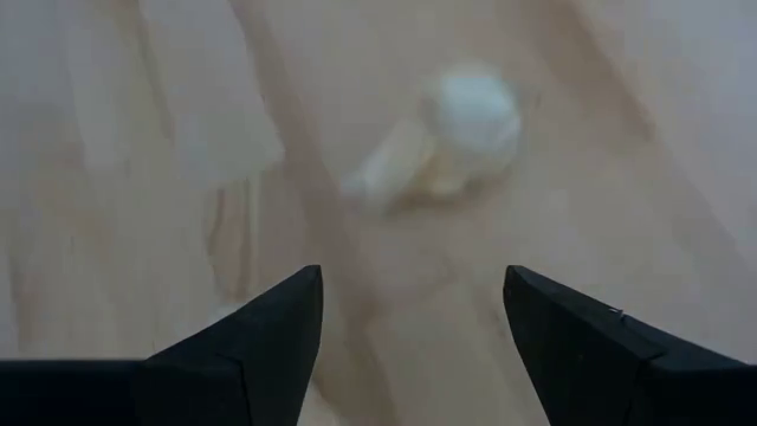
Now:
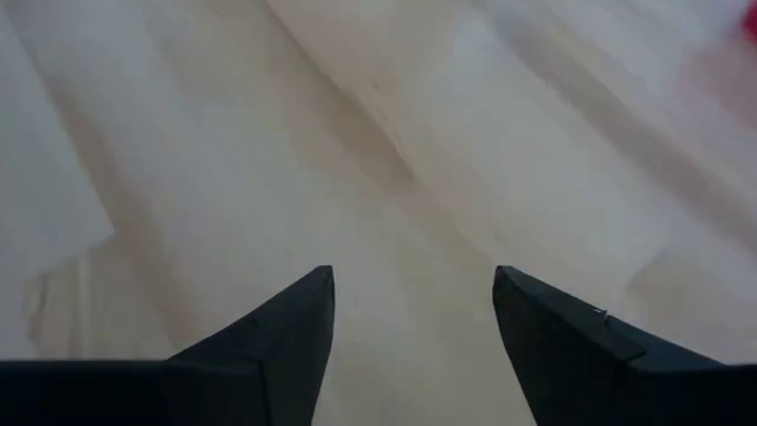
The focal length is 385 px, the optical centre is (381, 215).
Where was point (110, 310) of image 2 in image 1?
[278, 242]
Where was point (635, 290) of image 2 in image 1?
out of view
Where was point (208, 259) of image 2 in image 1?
[381, 205]
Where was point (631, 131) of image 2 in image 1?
out of view
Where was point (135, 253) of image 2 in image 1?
[305, 184]
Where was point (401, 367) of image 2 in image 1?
hidden
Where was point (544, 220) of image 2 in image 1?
out of view
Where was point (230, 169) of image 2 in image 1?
[412, 99]
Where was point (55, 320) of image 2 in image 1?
[228, 240]
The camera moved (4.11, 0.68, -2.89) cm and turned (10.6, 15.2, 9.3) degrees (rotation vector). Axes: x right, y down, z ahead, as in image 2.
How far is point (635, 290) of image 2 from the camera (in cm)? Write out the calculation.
In image 1: out of view, so can't triangulate
Depth by eye ~ 17.9 cm
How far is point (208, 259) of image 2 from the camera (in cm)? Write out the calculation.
In image 1: (381, 205)
Lens distortion: small
Without the rotation = (381, 205) rotated by (-10.6, -15.2, -9.3) degrees = (280, 287)
Parallax in x = 280 - 208 = 72 px
Pixels from centre = 280 - 381 = -101 px
Depth = (focal length * move right - pixels from centre * move ahead) / parallax = (385 * 4.11 - (-101) * (-2.89)) / 72 = (1582.35 - 291.89) / 72 = 1290.46 / 72 = 17.9 cm
